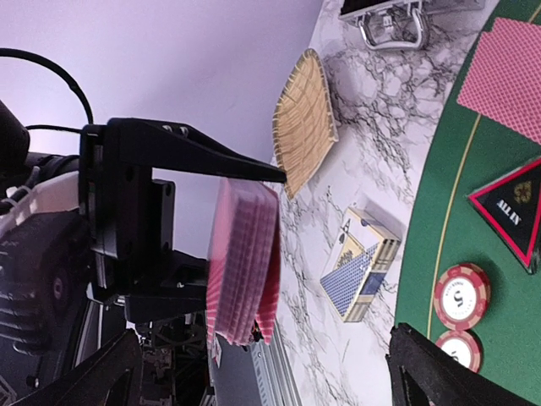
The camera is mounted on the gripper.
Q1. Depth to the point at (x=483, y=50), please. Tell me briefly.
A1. I'd say 15.0 cm.

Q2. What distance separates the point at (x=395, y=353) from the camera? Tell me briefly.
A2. Estimated at 8.9 cm.

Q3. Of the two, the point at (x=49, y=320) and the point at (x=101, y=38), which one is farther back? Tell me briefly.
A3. The point at (x=101, y=38) sits farther back.

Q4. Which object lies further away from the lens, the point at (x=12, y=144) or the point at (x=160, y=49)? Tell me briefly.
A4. The point at (x=160, y=49), by depth.

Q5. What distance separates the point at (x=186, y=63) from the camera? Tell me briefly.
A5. I'd estimate 49.6 cm.

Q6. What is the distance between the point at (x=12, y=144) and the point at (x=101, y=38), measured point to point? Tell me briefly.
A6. The distance is about 43.8 cm.

